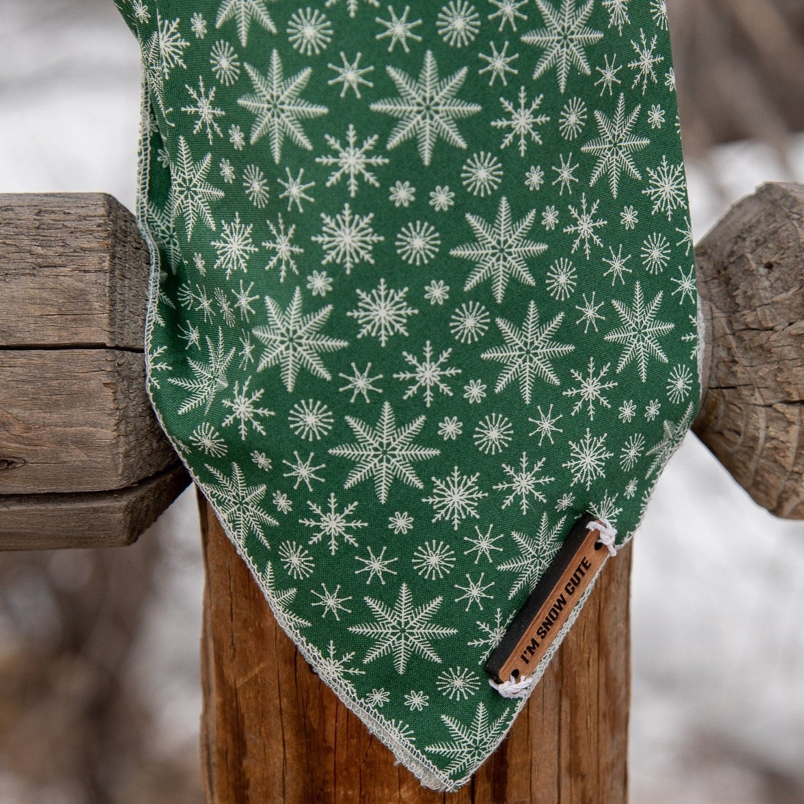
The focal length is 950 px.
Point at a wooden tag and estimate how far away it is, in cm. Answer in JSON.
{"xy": [548, 603], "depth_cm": 25.5}
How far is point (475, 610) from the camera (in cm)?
25.0
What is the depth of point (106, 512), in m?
0.251
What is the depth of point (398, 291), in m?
0.235
